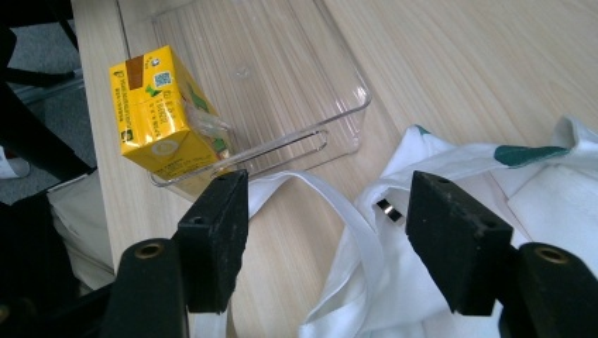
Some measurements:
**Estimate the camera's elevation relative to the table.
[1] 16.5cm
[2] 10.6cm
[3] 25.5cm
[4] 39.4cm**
[3]

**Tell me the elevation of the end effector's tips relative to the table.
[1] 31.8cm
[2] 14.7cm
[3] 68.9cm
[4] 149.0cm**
[2]

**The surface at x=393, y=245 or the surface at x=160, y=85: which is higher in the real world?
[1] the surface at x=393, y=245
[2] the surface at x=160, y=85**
[2]

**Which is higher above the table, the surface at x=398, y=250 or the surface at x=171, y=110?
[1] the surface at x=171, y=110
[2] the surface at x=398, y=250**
[1]

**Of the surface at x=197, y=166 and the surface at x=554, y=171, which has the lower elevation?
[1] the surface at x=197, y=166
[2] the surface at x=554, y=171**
[2]

